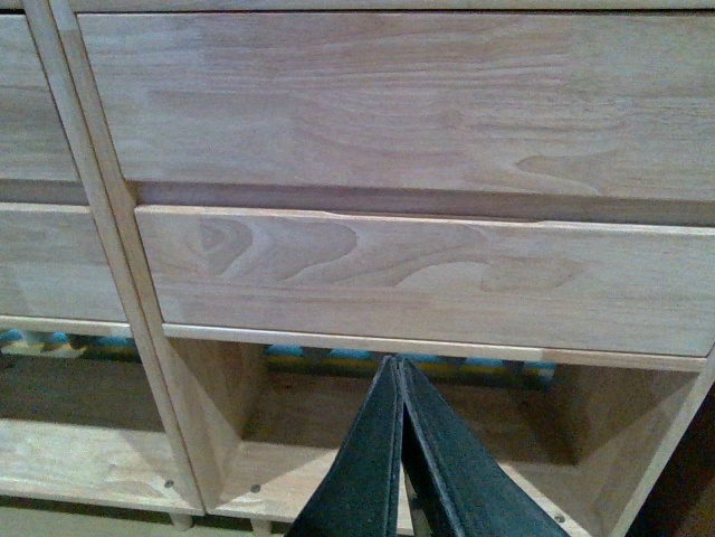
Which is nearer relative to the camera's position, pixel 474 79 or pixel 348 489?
pixel 348 489

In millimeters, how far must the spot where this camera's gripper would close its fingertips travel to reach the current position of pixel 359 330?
343

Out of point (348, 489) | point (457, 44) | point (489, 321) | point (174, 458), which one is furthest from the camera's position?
point (174, 458)

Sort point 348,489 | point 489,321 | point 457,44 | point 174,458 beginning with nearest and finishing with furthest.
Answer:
point 348,489
point 457,44
point 489,321
point 174,458

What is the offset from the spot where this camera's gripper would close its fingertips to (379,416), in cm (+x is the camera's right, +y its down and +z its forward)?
(-0.4, 0.2, -2.3)

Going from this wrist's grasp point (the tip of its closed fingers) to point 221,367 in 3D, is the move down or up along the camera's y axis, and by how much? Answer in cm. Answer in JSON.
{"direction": "down", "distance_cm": 11.2}

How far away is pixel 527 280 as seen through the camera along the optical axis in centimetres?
39.2

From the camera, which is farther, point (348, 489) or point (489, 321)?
point (489, 321)

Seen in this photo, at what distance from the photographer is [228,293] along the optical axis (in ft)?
1.424

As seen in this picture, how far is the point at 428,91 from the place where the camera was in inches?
12.25

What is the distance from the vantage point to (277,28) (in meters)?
0.299

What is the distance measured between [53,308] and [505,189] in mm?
469

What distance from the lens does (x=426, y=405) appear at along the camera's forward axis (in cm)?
8.0

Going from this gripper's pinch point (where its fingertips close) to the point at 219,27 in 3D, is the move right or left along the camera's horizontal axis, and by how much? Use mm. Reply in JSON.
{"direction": "left", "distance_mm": 103}

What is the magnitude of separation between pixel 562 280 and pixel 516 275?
0.132 ft

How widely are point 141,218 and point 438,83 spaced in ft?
0.912

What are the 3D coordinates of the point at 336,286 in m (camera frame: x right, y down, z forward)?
(-0.020, 0.012, 0.416)

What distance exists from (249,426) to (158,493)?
171 millimetres

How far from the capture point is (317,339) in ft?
1.482

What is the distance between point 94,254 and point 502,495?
0.457 meters

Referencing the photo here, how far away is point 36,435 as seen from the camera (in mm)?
773

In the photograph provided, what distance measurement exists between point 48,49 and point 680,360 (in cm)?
59.9

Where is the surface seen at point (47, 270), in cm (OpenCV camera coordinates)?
(-31.2, -0.4, 44.3)

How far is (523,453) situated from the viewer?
732 mm

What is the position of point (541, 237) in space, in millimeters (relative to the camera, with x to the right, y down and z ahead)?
(152, -30, 368)

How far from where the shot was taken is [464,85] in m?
0.307

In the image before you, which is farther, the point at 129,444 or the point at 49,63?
the point at 129,444
